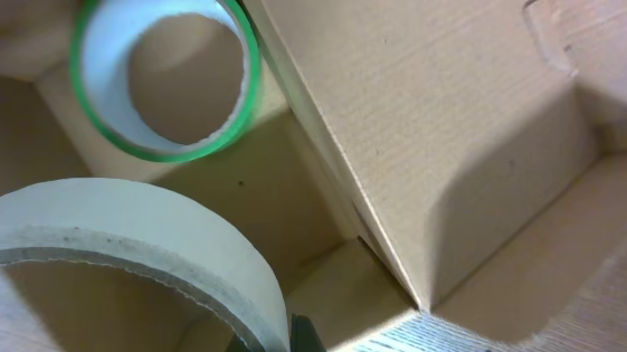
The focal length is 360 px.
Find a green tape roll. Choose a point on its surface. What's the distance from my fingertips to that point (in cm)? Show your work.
Where the fingertips would meet: pixel (276, 333), depth ≈ 9.5 cm
Green tape roll: pixel (115, 21), depth ≈ 18.4 cm
Forward = object depth − fingertip depth = 18.4 − 9.5 = 8.9 cm
Right of the fingertips ≈ -8.2 cm
Down from the fingertips ≈ -12.6 cm
Distance = √(forward² + right² + down²) = √(8.9² + (-8.2)² + (-12.6)²) = 17.5 cm
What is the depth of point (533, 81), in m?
0.159
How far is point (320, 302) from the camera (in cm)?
18.6
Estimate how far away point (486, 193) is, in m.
0.150
